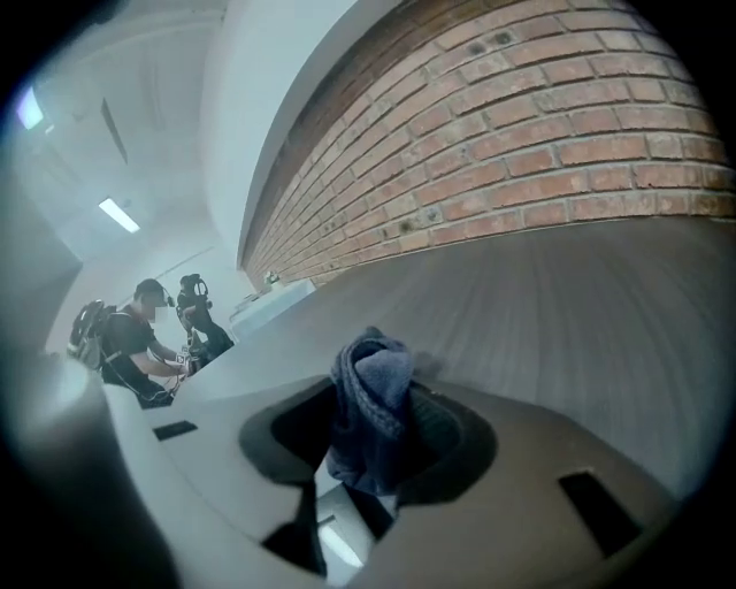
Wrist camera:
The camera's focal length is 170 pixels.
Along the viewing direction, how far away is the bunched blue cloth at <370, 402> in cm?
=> 8.2 cm
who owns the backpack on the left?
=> can't tell from the photo
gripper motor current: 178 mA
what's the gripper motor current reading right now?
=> 178 mA
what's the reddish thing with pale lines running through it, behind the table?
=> it's a brick wall.
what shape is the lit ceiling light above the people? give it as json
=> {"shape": "rectangle"}
